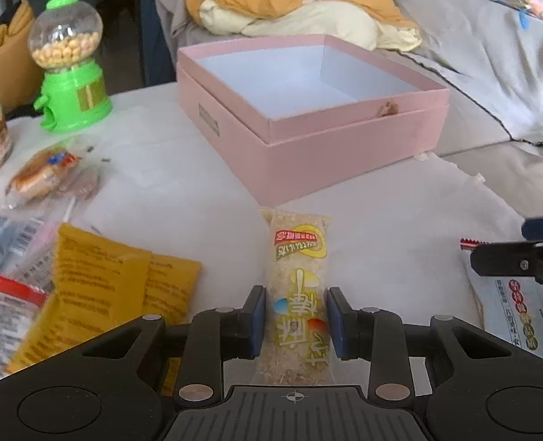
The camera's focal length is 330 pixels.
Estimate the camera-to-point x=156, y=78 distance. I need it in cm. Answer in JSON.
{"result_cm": 146}
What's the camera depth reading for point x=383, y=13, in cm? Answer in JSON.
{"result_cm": 79}
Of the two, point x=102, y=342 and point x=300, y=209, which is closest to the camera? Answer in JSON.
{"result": "point x=102, y=342"}
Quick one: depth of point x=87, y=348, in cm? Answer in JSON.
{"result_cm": 7}
